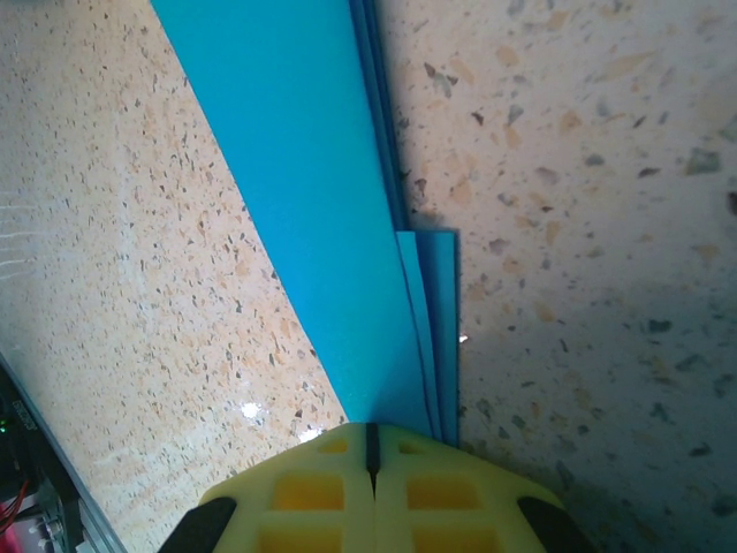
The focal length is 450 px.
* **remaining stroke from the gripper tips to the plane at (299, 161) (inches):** 0.8
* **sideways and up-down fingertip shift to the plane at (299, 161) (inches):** left by 0.6; up by 2.1
